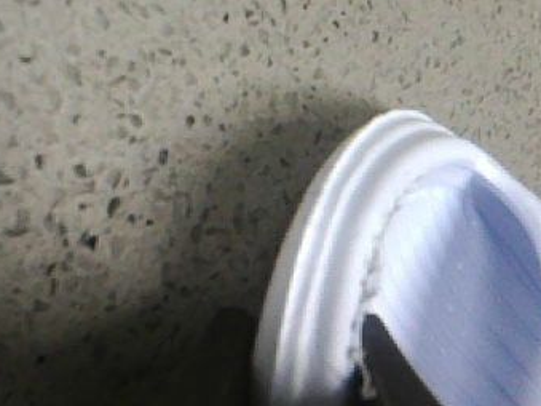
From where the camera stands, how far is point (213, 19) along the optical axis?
0.447 ft

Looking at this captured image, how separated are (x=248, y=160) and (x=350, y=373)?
54mm

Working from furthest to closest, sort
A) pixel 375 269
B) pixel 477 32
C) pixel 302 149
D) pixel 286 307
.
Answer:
pixel 477 32
pixel 302 149
pixel 375 269
pixel 286 307

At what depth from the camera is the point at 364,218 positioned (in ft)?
0.39

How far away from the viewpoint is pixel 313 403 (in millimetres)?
98

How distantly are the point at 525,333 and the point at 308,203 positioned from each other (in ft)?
0.17

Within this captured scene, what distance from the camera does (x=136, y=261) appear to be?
0.416 ft

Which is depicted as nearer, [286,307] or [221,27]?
[286,307]

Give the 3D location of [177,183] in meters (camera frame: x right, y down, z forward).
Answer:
(-0.015, -0.003, 0.132)

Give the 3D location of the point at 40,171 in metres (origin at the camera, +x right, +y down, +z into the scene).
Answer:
(-0.033, -0.005, 0.115)

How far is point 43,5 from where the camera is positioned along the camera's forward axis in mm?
114

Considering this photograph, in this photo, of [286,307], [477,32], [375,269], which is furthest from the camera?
[477,32]

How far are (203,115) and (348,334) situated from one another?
49 mm

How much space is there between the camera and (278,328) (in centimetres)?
10.0

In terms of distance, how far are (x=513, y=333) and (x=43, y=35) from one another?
0.09m

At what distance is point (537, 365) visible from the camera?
13.3cm

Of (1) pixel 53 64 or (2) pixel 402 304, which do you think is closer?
(1) pixel 53 64

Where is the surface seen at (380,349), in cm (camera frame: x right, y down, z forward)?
(1.4, 1.9, 10.2)

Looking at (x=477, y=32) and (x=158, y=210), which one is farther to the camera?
(x=477, y=32)

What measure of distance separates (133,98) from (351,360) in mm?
55

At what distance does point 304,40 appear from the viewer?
152mm

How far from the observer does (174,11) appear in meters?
0.13

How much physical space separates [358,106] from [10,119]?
0.08 metres
